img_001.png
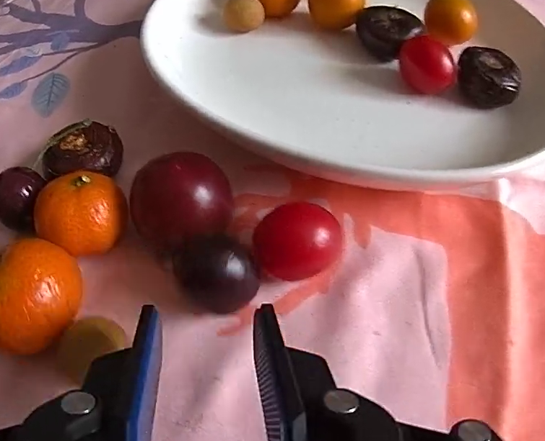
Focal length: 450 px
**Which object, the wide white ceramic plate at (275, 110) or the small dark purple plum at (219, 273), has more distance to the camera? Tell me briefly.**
Farther: the wide white ceramic plate

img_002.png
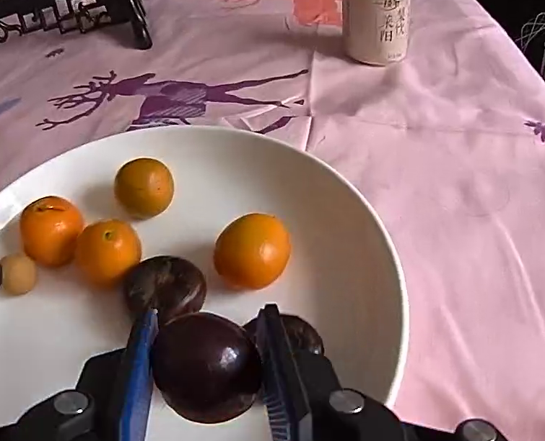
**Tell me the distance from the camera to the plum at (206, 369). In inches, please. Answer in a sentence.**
Its depth is about 3.9 inches.

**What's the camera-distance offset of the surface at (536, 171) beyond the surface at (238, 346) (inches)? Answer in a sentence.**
I'd say 6.6 inches.

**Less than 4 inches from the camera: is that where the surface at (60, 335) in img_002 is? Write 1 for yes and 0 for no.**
0

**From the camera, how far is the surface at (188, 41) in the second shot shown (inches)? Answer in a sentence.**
Its depth is about 17.9 inches.

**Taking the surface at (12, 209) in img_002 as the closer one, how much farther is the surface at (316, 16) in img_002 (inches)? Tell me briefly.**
Just about 9.2 inches.

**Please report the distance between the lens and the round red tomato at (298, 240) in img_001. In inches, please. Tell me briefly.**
Maybe 6.1 inches.

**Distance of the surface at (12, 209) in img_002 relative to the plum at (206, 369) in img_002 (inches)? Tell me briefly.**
About 8.5 inches.

